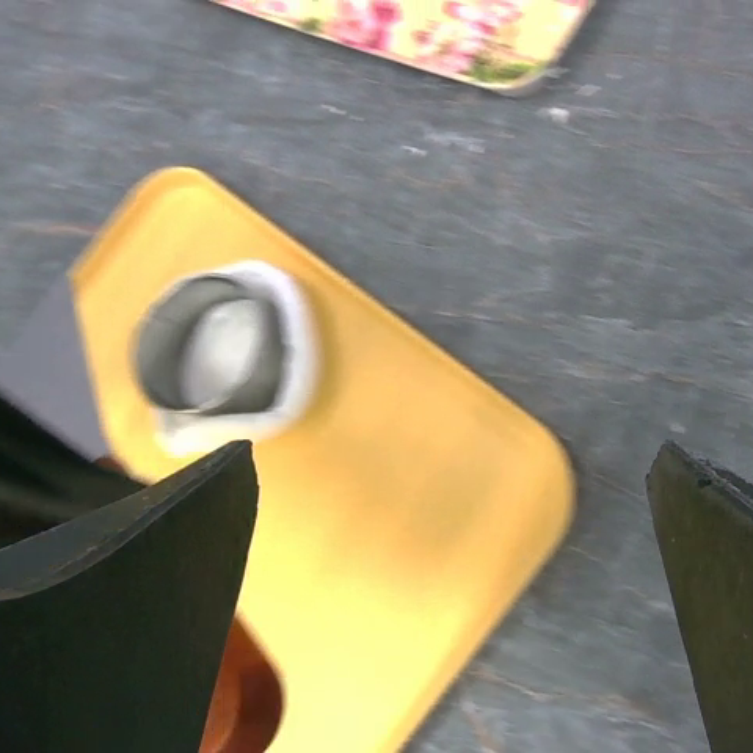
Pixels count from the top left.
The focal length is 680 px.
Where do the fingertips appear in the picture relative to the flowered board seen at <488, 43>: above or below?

below

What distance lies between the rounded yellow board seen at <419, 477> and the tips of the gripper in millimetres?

approximately 149 mm

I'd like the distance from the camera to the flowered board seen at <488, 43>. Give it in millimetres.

approximately 341 mm

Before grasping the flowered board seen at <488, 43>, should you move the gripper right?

yep

